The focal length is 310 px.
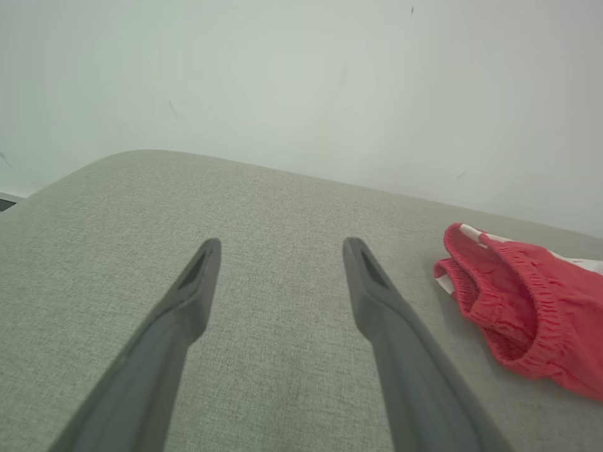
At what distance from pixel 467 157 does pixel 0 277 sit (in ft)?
2.254

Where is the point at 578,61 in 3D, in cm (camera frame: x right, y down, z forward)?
(44.6, -26.6, 50.2)

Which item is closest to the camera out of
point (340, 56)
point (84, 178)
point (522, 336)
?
point (522, 336)

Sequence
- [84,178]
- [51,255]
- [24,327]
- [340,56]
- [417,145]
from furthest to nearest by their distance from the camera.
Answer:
[417,145] > [340,56] > [84,178] > [51,255] > [24,327]

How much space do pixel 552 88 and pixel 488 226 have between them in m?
0.322

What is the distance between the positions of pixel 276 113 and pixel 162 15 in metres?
0.261

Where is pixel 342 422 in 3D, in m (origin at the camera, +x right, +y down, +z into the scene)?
(0.024, 0.113, 0.169)

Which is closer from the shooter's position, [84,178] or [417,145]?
[84,178]

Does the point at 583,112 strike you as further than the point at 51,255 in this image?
Yes

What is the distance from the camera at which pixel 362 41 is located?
520 mm

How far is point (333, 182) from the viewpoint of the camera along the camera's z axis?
446 millimetres

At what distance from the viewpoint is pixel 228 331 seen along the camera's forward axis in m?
0.201

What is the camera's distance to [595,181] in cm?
59.0

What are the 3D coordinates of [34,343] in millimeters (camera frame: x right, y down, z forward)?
(-168, 74, 171)

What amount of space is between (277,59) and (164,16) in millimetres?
217

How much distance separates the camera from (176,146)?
2.088 ft

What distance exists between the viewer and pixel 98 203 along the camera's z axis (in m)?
0.306

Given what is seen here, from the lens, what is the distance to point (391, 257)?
11.65 inches

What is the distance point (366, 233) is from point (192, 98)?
464 mm

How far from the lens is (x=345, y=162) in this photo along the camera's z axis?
2.039 ft

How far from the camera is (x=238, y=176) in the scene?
41.4cm

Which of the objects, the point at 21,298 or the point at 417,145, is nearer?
the point at 21,298

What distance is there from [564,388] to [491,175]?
486mm
